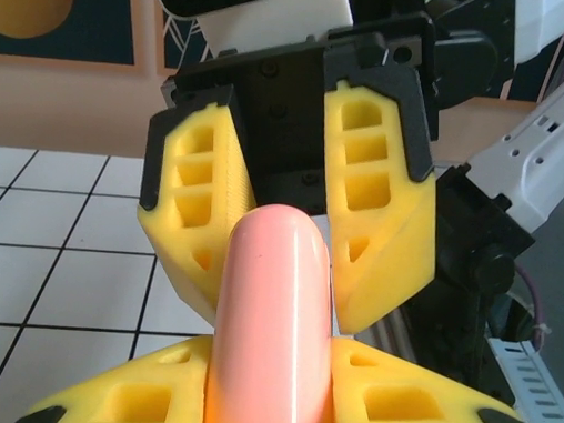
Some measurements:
In the depth comparison of the case at pixel x=267, y=333 and the surface at x=138, y=260, the closer one is the case at pixel x=267, y=333.
Between the surface at x=380, y=322 and the surface at x=514, y=202, the one that lies farther from the camera is the surface at x=380, y=322.
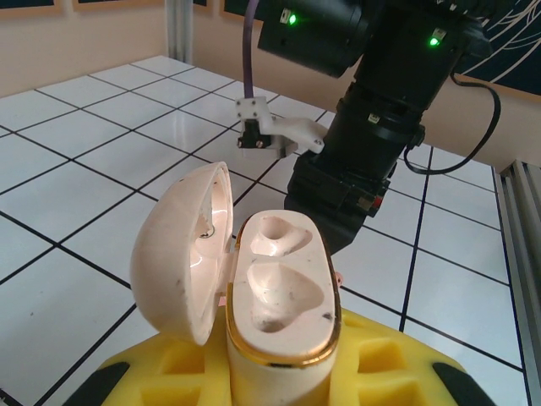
In the depth comparison of the surface at x=390, y=367 and the surface at x=352, y=229, the closer one is the surface at x=390, y=367.
Between the charging case at pixel x=283, y=296 and the surface at x=368, y=237, the one that lies farther from the camera is the surface at x=368, y=237.
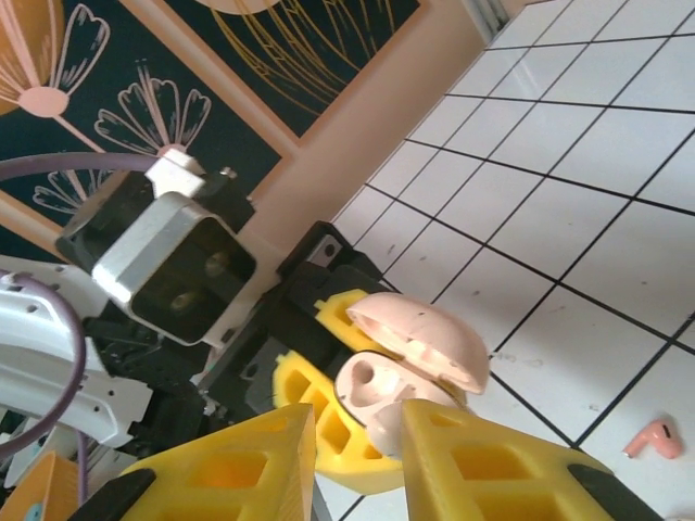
In the depth comparison of the tiled table at pixel x=608, y=217 and the surface at x=495, y=26, the closer one is the tiled table at pixel x=608, y=217.
Between the surface at x=393, y=191 and the surface at x=609, y=269, the one that lies farther from the camera is the surface at x=393, y=191.
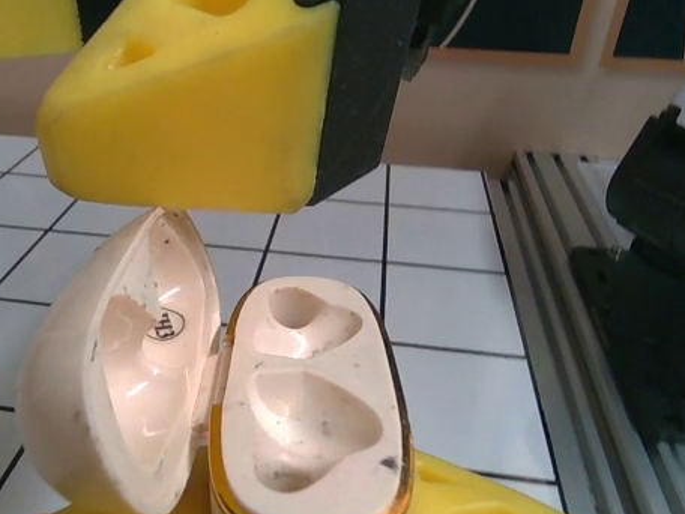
In the depth comparison of the open pebble-shaped pink-and-cream charging case at pixel x=304, y=429 and the surface at x=353, y=130, the closer one is the open pebble-shaped pink-and-cream charging case at pixel x=304, y=429.
Between the surface at x=419, y=244 and the surface at x=140, y=229, the one that lies farther from the camera is the surface at x=419, y=244.
